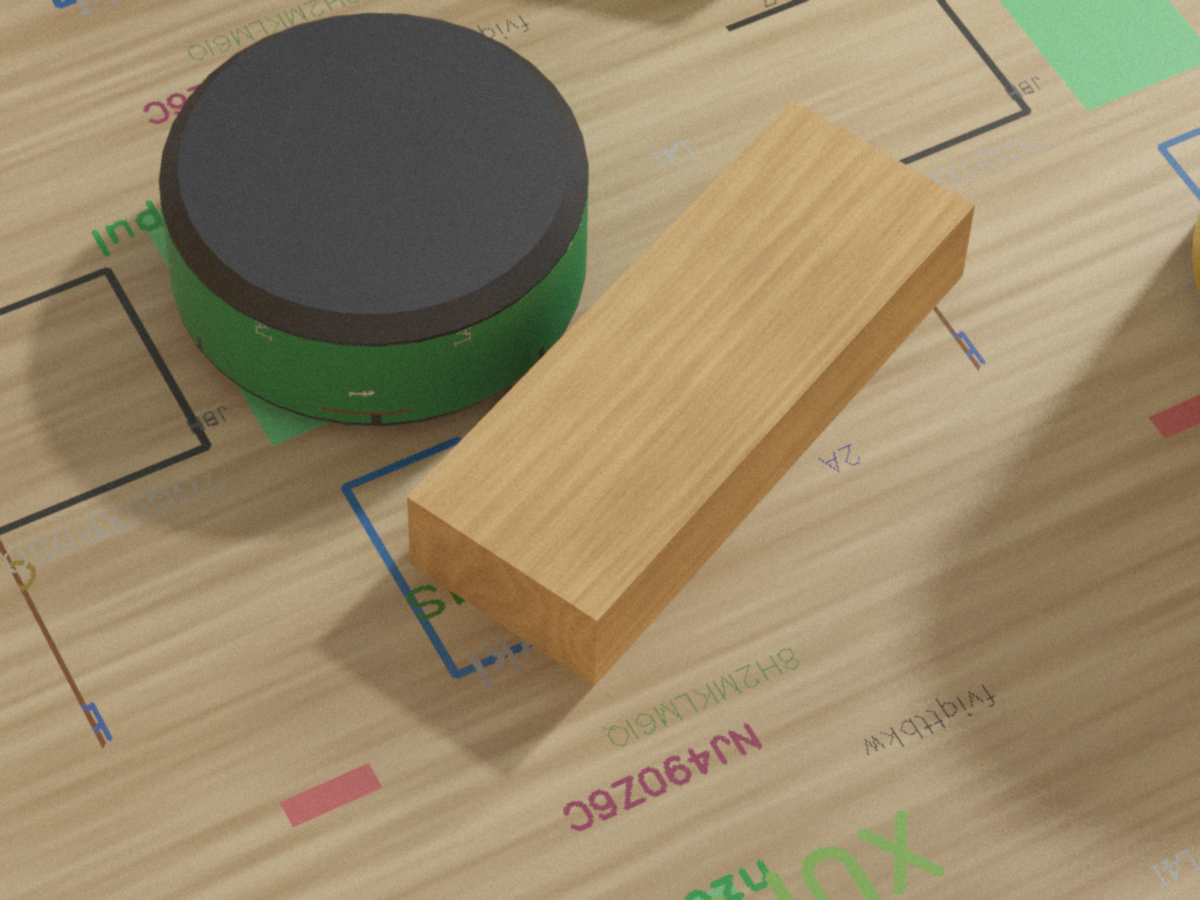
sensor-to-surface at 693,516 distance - 25.7 inches
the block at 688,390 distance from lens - 26.3 inches
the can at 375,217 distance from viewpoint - 26.6 inches
